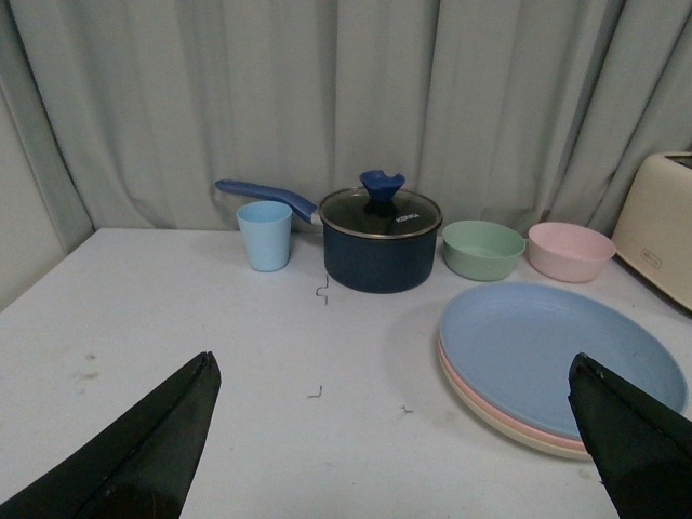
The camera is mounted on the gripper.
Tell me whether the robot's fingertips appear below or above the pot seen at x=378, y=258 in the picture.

In the picture, the robot's fingertips are below the pot seen at x=378, y=258.

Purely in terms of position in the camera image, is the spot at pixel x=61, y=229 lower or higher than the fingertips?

In the camera image, the spot at pixel x=61, y=229 appears higher than the fingertips.

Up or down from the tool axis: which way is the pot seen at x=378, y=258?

For pointing at the pot seen at x=378, y=258, the required vertical shift in the gripper's frame is down.

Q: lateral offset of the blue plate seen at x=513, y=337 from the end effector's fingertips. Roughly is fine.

7 inches to the right to line up with the blue plate seen at x=513, y=337.

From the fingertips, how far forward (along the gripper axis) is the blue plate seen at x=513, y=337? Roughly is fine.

12 inches in the pointing direction.

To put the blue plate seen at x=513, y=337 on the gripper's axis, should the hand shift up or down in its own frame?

In gripper coordinates, the vertical direction toward the blue plate seen at x=513, y=337 is down.

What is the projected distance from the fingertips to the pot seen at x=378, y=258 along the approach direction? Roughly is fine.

Around 16 inches forward.

